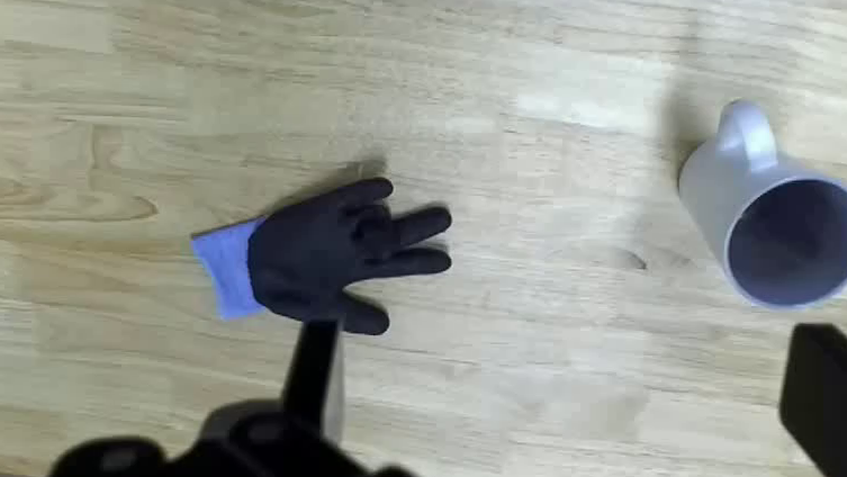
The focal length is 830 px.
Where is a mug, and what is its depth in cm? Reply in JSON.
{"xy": [729, 183], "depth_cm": 50.5}
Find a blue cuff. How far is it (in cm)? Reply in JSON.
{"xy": [230, 270], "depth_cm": 62.8}
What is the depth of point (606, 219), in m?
0.611
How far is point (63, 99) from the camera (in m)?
0.590
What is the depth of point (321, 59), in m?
0.572
